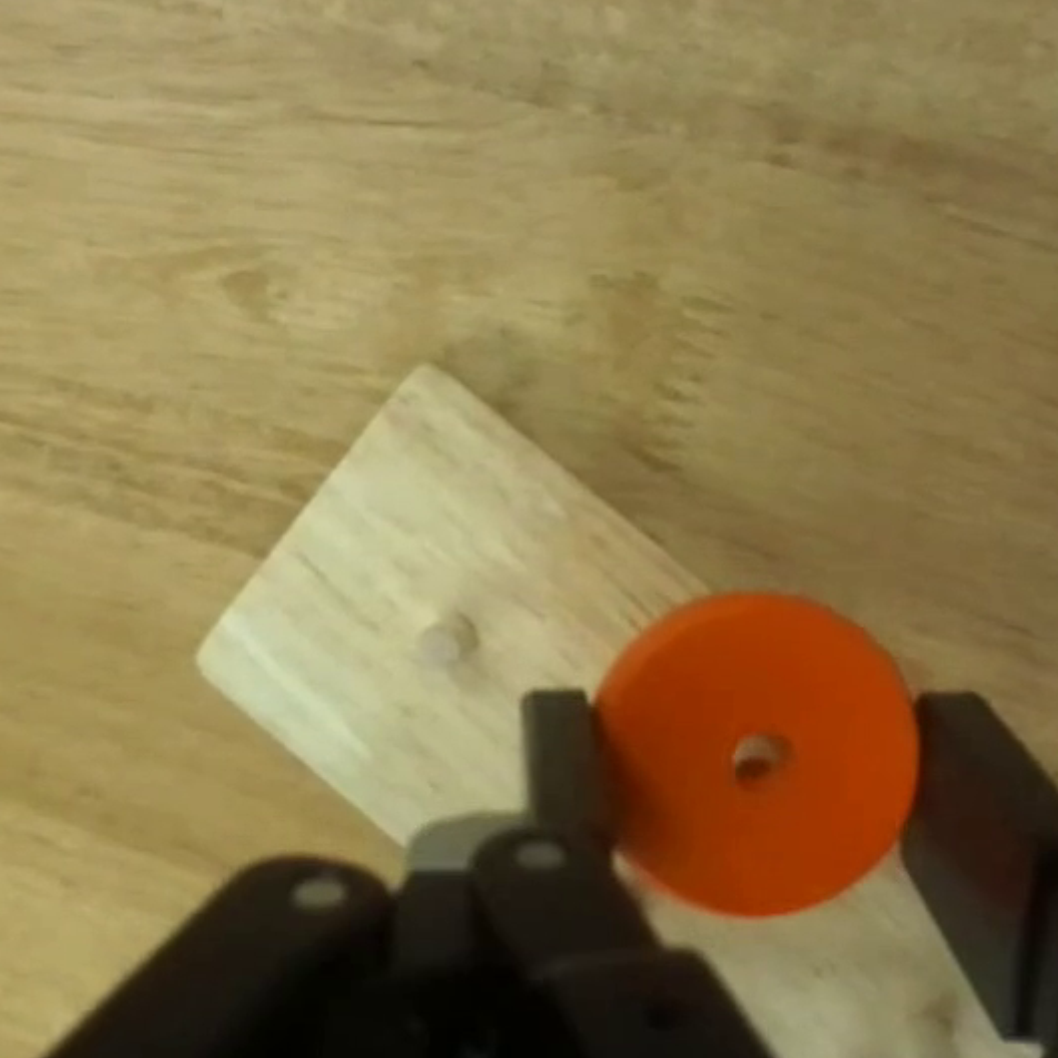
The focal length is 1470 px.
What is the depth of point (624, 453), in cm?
20.5
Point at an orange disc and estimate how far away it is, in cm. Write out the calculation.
Pixel: (798, 842)
Edges: (742, 594), (782, 914)
Size in the image = √((782 − 742)² + (914 − 594)²) = 322 px
Actual size ≈ 3.7 cm
Depth = focal length × actual size / size in the image = 1470 × 3.7 / 322 = 16.9 cm
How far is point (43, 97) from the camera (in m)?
0.215
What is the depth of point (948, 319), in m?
0.196
